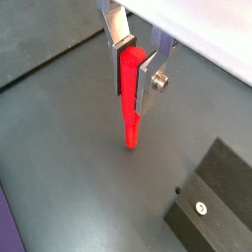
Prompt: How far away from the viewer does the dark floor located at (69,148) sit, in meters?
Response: 0.206 m from the camera.

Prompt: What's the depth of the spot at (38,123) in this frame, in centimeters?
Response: I'd estimate 22.4 cm.

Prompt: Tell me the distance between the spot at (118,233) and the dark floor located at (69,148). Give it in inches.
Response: Roughly 4.0 in in a straight line.

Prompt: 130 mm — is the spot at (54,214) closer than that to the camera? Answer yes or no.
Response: No.

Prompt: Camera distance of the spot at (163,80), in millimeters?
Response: The depth is 108 mm.

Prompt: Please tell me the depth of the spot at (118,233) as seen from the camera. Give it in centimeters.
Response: 16.0 cm or so.

